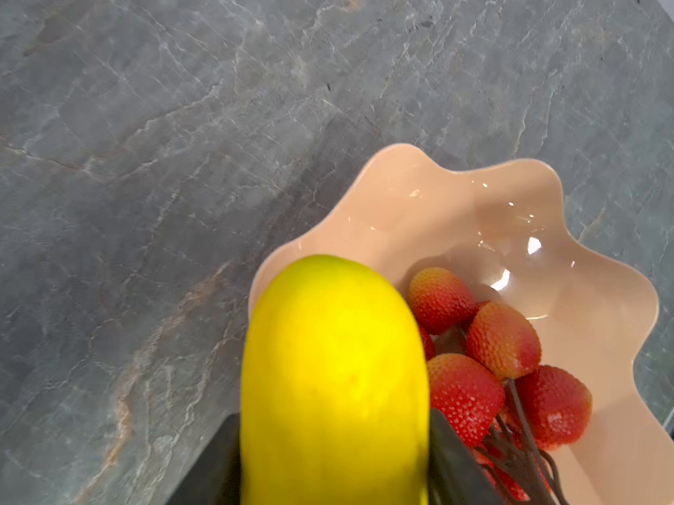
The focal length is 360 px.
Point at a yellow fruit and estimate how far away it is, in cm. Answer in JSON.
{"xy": [336, 395], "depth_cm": 7.0}
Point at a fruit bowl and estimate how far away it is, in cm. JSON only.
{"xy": [417, 215], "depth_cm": 23.0}
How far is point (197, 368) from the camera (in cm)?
21.8
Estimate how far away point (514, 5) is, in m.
0.333
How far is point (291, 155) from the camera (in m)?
0.257
